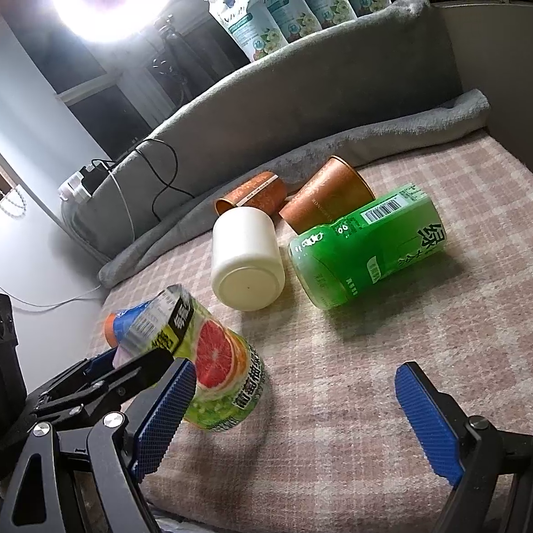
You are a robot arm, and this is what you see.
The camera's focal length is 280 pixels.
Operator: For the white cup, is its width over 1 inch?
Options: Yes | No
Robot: Yes
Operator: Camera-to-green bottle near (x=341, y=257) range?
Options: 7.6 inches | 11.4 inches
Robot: 7.6 inches
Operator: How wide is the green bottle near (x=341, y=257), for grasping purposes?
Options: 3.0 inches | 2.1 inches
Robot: 2.1 inches
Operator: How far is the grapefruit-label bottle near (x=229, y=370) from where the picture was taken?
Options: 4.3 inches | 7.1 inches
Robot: 7.1 inches
